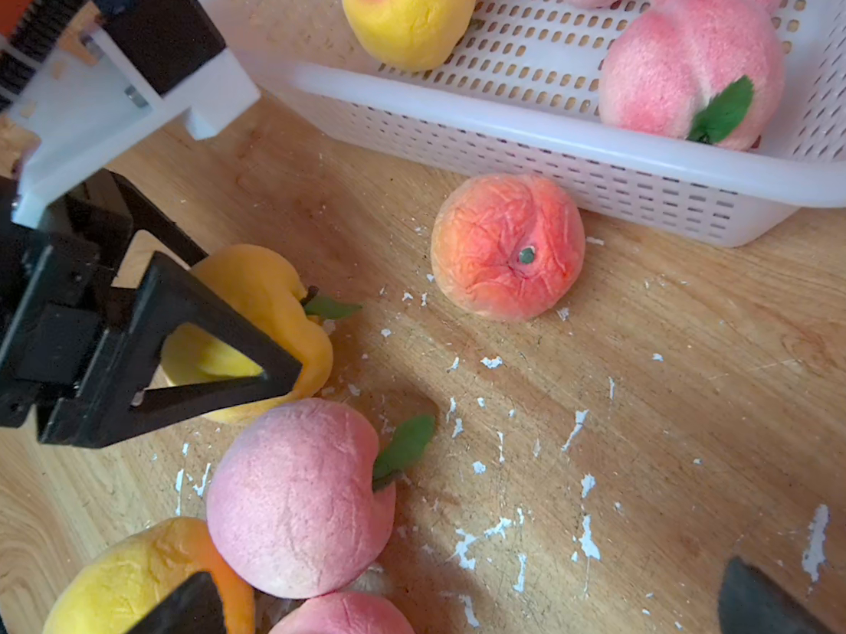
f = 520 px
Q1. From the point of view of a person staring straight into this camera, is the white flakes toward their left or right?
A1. Left.

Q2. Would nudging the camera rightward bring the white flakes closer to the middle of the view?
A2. Yes.

